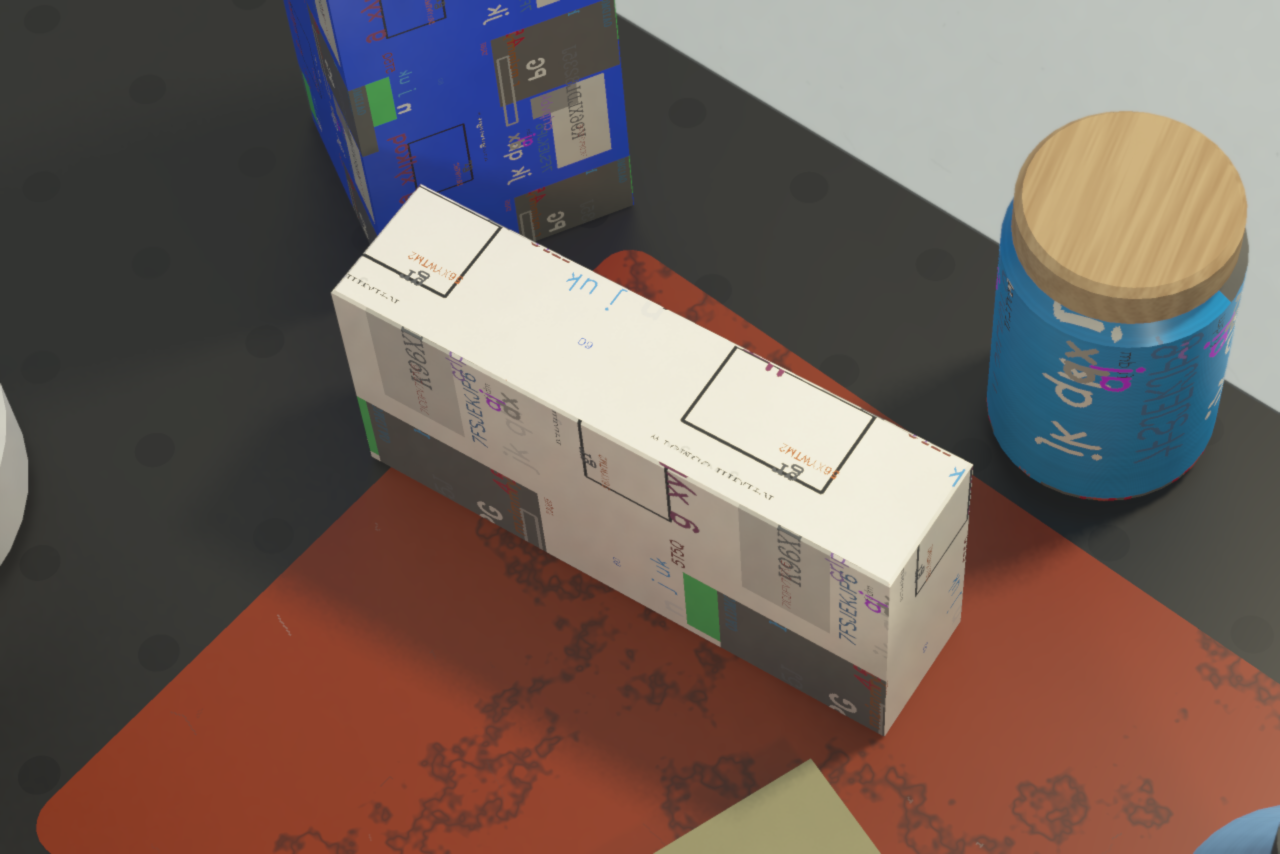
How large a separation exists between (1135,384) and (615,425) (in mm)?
134

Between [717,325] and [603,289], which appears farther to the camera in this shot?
[717,325]

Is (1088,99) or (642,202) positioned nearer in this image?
(642,202)

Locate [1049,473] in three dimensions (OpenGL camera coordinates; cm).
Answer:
(11.1, -1.3, -81.4)

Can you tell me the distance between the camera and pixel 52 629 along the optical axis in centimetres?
82.1

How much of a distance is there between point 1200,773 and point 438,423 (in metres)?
0.219

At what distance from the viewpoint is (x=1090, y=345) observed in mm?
756

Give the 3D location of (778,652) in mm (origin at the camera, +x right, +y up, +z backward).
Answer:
(36, -59, -787)

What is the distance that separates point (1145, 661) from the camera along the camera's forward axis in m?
0.798

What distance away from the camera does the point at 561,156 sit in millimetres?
851

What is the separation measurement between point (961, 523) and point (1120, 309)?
6.6 centimetres

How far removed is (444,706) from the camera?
80.2 cm

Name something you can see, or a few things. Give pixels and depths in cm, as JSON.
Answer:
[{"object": "jar", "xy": [1116, 304], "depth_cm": 74.2}]

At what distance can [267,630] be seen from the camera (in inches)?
32.15

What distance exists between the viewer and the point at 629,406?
750 millimetres

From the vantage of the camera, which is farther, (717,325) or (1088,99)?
(1088,99)

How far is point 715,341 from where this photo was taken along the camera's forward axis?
75.9 centimetres

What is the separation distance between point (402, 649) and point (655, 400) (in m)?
0.113
